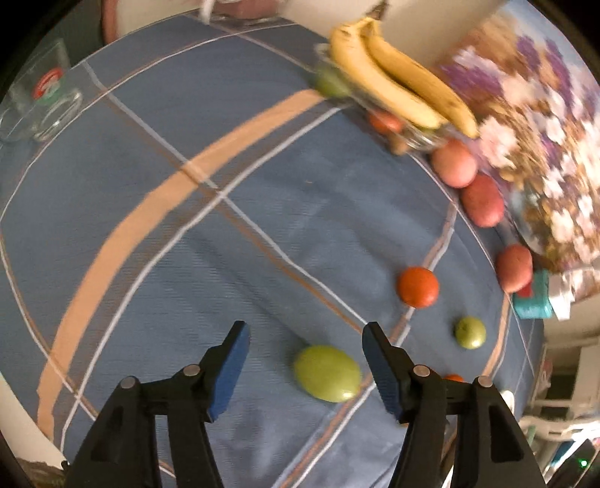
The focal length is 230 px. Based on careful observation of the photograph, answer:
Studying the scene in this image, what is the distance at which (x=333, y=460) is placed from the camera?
0.151m

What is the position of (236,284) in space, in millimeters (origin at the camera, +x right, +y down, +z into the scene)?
(-47, 15, 158)

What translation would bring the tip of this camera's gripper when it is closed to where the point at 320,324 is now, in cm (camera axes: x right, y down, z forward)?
(1.3, 1.2, 4.2)

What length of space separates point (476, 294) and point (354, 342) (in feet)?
0.666

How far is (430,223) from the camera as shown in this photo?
0.773 ft

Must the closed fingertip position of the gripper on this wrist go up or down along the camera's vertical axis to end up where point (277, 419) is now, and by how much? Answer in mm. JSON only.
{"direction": "down", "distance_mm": 85}

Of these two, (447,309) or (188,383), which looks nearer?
(188,383)

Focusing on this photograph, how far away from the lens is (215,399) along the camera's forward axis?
0.063 m

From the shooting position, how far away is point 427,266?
0.731 feet

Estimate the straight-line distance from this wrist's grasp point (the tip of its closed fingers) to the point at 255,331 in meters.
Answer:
0.044

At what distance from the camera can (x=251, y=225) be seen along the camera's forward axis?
6.68 inches

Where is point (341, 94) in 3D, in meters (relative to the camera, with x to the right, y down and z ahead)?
(0.044, -0.196, 0.212)

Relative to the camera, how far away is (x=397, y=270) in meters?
0.207

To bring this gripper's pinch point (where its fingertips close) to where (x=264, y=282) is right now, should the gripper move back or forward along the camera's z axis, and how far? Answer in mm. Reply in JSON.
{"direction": "forward", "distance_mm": 35}

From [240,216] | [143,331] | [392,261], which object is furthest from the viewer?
[392,261]

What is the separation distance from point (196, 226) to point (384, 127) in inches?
8.89

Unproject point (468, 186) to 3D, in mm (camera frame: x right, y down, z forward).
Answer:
(238, -111, 256)

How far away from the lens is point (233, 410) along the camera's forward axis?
5.46 inches

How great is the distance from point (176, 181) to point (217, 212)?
46 millimetres

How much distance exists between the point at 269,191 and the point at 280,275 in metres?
0.069

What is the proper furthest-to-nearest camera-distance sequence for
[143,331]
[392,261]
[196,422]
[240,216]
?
1. [392,261]
2. [240,216]
3. [143,331]
4. [196,422]

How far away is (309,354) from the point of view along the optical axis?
14.9 cm

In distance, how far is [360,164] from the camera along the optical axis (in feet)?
0.714

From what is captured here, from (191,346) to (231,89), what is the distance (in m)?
0.251

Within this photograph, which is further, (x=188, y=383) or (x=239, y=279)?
(x=239, y=279)

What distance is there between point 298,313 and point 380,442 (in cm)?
16.1

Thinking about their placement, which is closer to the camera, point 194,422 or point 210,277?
point 194,422
